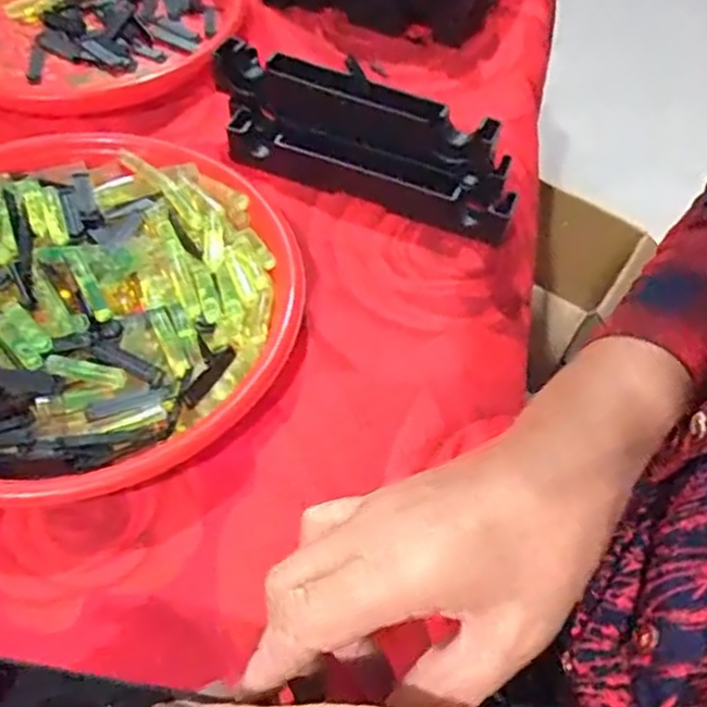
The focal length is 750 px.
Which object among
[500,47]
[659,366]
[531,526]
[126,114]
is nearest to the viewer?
[531,526]

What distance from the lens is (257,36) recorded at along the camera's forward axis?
57.9cm

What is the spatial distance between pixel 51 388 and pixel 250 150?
215mm

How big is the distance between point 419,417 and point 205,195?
19.2 cm

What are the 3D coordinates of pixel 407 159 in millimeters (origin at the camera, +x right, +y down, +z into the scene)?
(34, -124, 480)

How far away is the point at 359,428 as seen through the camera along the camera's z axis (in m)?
0.402

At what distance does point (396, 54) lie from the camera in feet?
1.980

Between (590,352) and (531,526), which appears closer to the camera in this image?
(531,526)

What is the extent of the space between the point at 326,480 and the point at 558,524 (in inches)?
6.09

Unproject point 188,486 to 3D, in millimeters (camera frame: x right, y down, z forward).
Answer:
(-82, 67, 376)

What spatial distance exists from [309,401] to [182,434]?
7.1 centimetres

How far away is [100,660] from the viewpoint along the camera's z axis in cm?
32.9

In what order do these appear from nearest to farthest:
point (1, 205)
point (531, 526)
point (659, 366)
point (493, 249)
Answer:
point (531, 526)
point (659, 366)
point (1, 205)
point (493, 249)

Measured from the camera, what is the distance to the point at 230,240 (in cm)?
44.6

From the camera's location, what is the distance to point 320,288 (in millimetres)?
457

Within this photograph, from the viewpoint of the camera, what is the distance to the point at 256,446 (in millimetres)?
391

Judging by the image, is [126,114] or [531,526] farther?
[126,114]

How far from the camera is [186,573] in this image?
353 mm

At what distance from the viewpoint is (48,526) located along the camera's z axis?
0.357 metres

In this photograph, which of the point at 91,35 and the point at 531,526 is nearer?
the point at 531,526

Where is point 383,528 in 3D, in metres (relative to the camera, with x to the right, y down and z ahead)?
(0.010, 0.061, 0.261)

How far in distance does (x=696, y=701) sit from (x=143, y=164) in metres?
0.411

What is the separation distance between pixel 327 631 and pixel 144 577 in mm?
134
